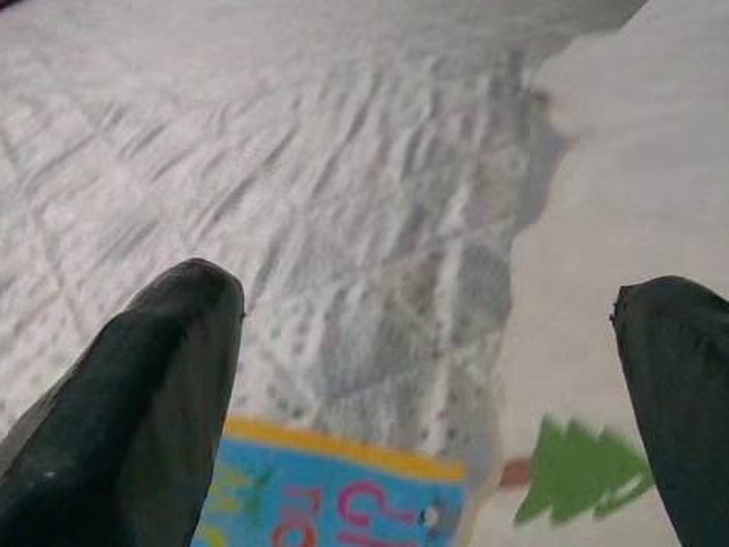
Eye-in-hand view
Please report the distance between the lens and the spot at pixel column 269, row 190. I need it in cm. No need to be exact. 60
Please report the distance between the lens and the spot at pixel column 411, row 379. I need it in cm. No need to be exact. 40
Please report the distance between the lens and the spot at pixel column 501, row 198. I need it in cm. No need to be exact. 57
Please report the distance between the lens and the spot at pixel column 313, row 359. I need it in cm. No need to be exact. 42
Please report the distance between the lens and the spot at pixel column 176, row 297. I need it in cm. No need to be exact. 8
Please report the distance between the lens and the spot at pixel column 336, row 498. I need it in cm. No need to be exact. 33
